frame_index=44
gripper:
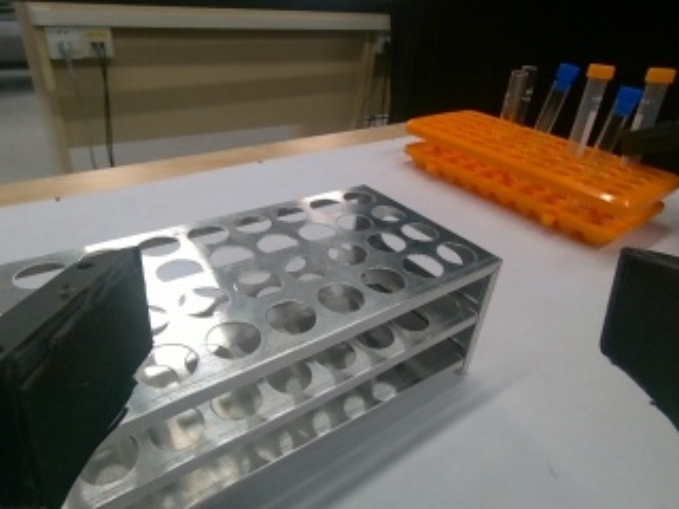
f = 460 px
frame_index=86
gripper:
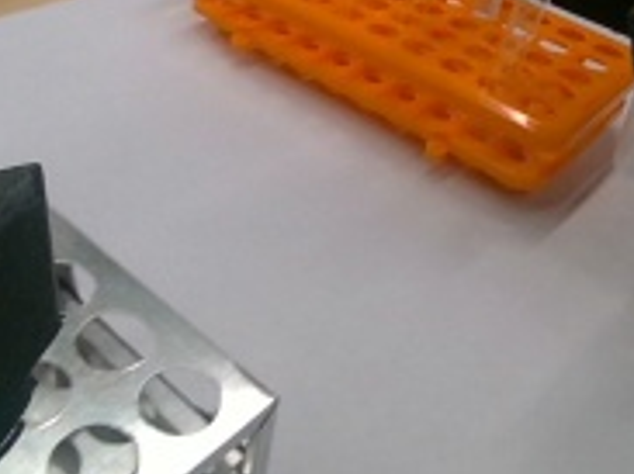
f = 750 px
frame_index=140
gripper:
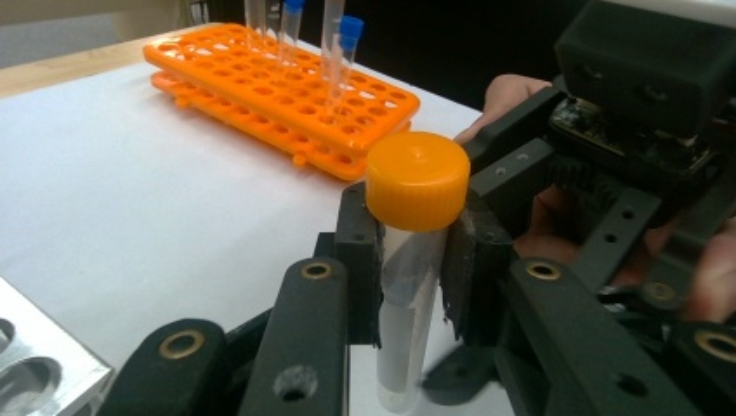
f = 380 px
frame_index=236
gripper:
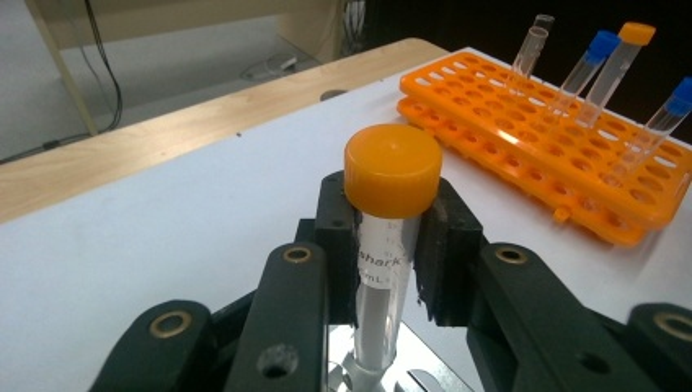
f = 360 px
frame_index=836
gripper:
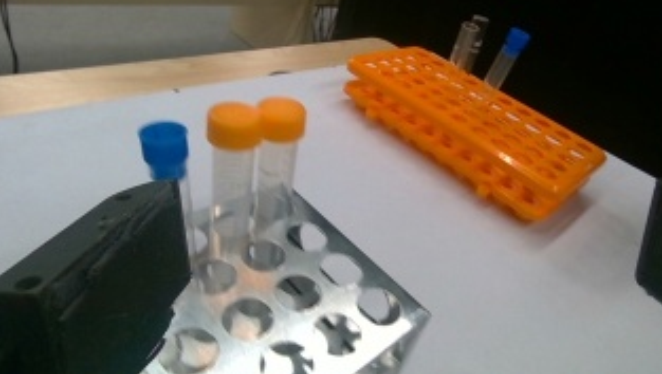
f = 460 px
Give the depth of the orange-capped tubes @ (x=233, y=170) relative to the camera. about 18.2 cm
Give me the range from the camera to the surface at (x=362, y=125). about 45.5 cm
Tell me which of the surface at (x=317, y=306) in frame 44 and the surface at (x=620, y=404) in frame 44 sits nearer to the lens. the surface at (x=317, y=306) in frame 44
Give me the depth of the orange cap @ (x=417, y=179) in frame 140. about 8.2 cm
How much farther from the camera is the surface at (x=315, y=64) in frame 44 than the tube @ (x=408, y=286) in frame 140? 165.7 cm
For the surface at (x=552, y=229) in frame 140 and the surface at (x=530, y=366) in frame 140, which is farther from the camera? the surface at (x=552, y=229) in frame 140
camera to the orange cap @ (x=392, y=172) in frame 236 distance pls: about 8.1 cm
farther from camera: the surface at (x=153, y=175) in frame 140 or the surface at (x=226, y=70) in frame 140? the surface at (x=226, y=70) in frame 140
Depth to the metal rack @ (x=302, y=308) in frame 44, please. about 17.4 cm
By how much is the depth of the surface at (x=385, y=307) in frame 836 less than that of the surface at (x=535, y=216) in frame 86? 16.7 cm
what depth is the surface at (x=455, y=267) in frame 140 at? about 8.7 cm
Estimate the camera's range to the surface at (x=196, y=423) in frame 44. about 15.6 cm
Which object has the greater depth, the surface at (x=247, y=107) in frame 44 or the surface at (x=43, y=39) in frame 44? the surface at (x=247, y=107) in frame 44
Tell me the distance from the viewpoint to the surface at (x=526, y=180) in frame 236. about 30.0 cm
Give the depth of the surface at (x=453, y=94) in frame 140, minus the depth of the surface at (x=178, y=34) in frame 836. -102.1 cm
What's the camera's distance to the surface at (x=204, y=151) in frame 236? about 32.1 cm
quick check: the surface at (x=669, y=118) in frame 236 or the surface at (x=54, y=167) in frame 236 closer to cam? the surface at (x=669, y=118) in frame 236
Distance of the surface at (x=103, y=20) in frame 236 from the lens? about 116.0 cm
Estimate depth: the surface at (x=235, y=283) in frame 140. about 23.5 cm
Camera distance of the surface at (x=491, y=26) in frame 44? about 132.1 cm
